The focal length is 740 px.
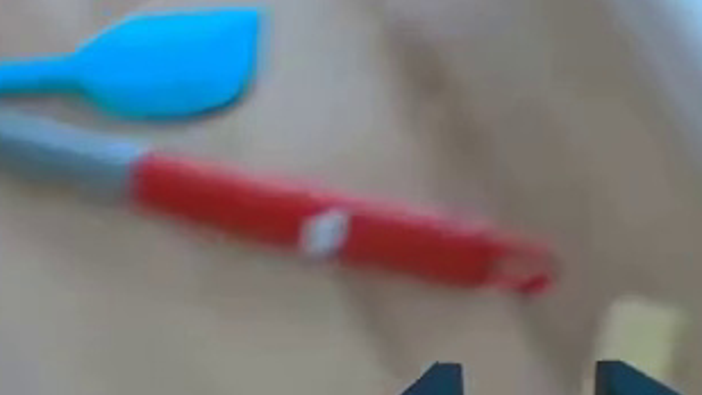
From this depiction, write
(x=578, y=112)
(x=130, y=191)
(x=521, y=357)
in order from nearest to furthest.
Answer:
(x=521, y=357), (x=578, y=112), (x=130, y=191)

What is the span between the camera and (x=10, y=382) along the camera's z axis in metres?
0.252

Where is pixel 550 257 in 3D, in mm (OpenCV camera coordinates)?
(60, 18, 215)

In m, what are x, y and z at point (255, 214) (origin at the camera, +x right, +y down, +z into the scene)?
(-0.028, 0.006, 0.233)

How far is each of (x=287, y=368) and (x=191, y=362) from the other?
0.031 m

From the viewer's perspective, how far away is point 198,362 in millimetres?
236

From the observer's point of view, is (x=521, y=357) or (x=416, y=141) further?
(x=416, y=141)

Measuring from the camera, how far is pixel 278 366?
0.228 metres

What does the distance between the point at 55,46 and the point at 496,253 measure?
18.3 centimetres

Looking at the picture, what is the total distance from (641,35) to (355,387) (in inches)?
5.52

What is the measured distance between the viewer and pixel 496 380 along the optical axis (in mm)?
207

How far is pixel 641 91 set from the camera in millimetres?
225

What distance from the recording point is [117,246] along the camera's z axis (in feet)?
0.848

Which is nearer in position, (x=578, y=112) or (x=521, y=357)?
(x=521, y=357)

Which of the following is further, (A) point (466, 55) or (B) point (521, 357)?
(A) point (466, 55)

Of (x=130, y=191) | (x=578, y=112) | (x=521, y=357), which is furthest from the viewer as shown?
(x=130, y=191)

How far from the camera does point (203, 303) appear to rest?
0.243m

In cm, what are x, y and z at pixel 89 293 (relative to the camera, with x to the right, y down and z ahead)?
(-8.4, 3.2, 25.5)

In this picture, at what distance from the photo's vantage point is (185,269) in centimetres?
24.8

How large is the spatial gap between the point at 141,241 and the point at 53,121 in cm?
6.1

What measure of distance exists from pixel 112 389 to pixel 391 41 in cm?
14.4

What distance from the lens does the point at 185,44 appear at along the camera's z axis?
273 millimetres

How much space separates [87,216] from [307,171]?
7.7 cm
